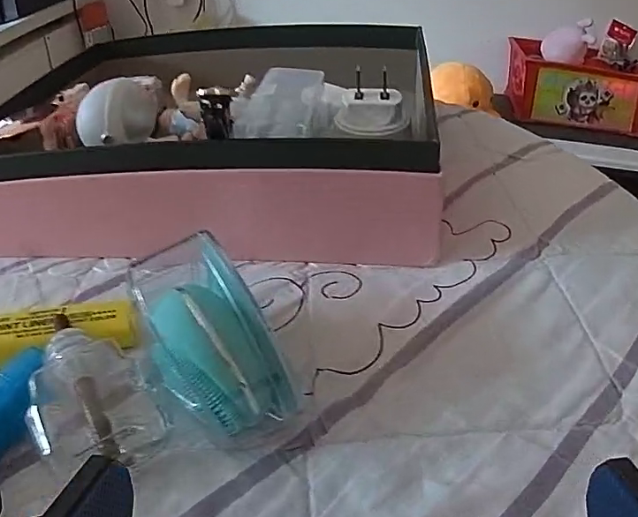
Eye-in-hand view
If you measured from the camera, would the point at (x=446, y=255) or the point at (x=135, y=342) be closer?
point at (x=135, y=342)
If you measured from the camera, would the point at (x=565, y=74) or the point at (x=489, y=343) be closer?
point at (x=489, y=343)
If you measured from the camera, would the point at (x=71, y=427) or the point at (x=555, y=212) be closer?
point at (x=71, y=427)
Looking at this photo, what's the depth of the point at (x=583, y=375)? [inches] Number only.
7.0
how far between the point at (x=71, y=427) and the point at (x=446, y=255)
[inches] Number only.
6.7
